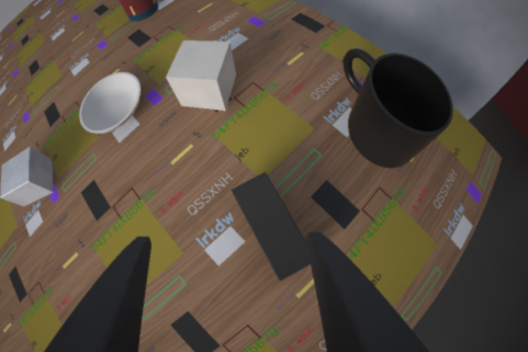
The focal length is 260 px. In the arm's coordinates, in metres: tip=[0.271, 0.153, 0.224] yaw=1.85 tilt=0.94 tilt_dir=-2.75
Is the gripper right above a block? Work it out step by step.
Block: pixel (272, 226)
Where the gripper would land if it went straight down: (250, 251)
Gap right in the image ≈ 0.021 m
Gap up in the image ≈ 0.018 m
Image right, in the arm's axes = (cos(yaw), sin(yaw)) = (cos(1.85), sin(1.85)) = (-0.276, 0.961)
Image up, in the arm's axes = (-sin(yaw), cos(yaw)) = (-0.961, -0.276)
Move = gap right × image right + gap up × image up = 0.021 × (-0.276, 0.961) + 0.018 × (-0.961, -0.276) = (-0.023, 0.015) m
Goal = tip + move = (0.271, 0.153) + (-0.023, 0.015) = (0.248, 0.168) m
Distance to move = √((-0.023)² + 0.015²) = 0.027 m
Lined up (within 0.02 m)? 0.027 ≥ 0.02, so no
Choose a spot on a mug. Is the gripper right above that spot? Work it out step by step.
Mug: pixel (403, 100)
Where the gripper would land if it went straight down: (250, 251)
Gap right in the image ≈ 0.183 m
Gap up in the image ≈ 0.141 m
Image right, in the arm's axes = (cos(yaw), sin(yaw)) = (cos(1.85), sin(1.85)) = (-0.276, 0.961)
Image up, in the arm's axes = (-sin(yaw), cos(yaw)) = (-0.961, -0.276)
Move = gap right × image right + gap up × image up = 0.183 × (-0.276, 0.961) + 0.141 × (-0.961, -0.276) = (-0.186, 0.137) m
Goal = tip + move = (0.271, 0.153) + (-0.186, 0.137) = (0.085, 0.290) m
Distance to move = √((-0.186)² + 0.137²) = 0.231 m
Lined up (within 0.02 m)? 0.231 ≥ 0.02, so no
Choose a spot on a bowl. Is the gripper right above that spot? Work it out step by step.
Bowl: pixel (110, 103)
Where the gripper would land if it went straight down: (250, 251)
Gap right in the image ≈ -0.172 m
Gap up in the image ≈ 0.183 m
Image right, in the arm's axes = (cos(yaw), sin(yaw)) = (cos(1.85), sin(1.85)) = (-0.276, 0.961)
Image up, in the arm's axes = (-sin(yaw), cos(yaw)) = (-0.961, -0.276)
Move = gap right × image right + gap up × image up = -0.172 × (-0.276, 0.961) + 0.183 × (-0.961, -0.276) = (-0.128, -0.216) m
Goal = tip + move = (0.271, 0.153) + (-0.128, -0.216) = (0.143, -0.063) m
Distance to move = √((-0.128)² + (-0.216)²) = 0.251 m
Lined up (within 0.02 m)? 0.251 ≥ 0.02, so no
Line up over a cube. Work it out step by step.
Cube: pixel (203, 74)
Where the gripper would land if it went straight down: (250, 251)
Gap right in the image ≈ -0.033 m
Gap up in the image ≈ 0.160 m
Image right, in the arm's axes = (cos(yaw), sin(yaw)) = (cos(1.85), sin(1.85)) = (-0.276, 0.961)
Image up, in the arm's axes = (-sin(yaw), cos(yaw)) = (-0.961, -0.276)
Move = gap right × image right + gap up × image up = -0.033 × (-0.276, 0.961) + 0.160 × (-0.961, -0.276) = (-0.145, -0.076) m
Goal = tip + move = (0.271, 0.153) + (-0.145, -0.076) = (0.126, 0.077) m
Distance to move = √((-0.145)² + (-0.076)²) = 0.164 m
Lined up to begin with (within 0.02 m)? 0.164 ≥ 0.02, so no
